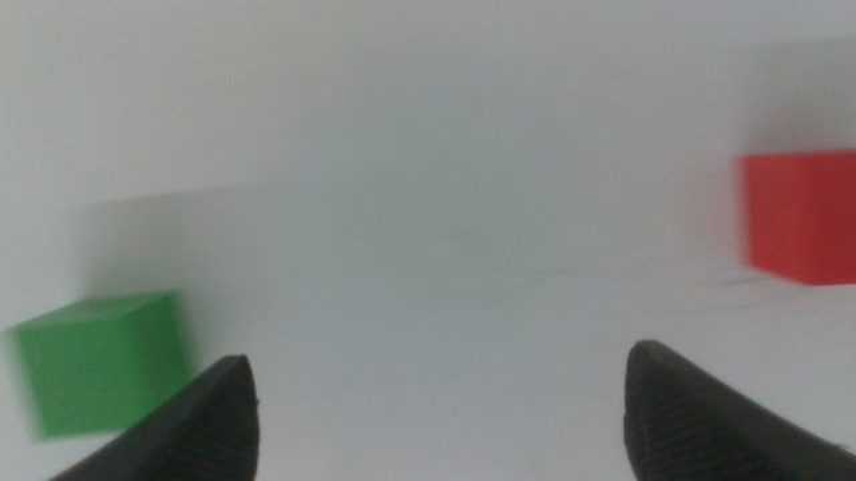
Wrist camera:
To push the green cube at <102, 349> away from the red cube at <800, 185>, which side of the green cube at <102, 349> does my hand go on, right or left, from the camera's view?
Answer:
Right
Is this statement false or true: the red cube at <800, 185> is not to the left of the green cube at <102, 349>?
Answer:
True
